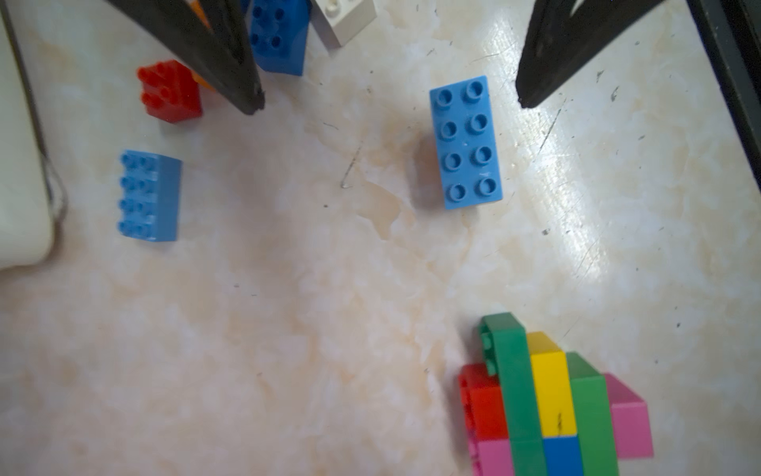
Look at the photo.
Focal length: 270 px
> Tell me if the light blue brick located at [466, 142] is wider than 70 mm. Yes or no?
no
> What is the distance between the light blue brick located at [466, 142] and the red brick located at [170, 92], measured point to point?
around 215 mm
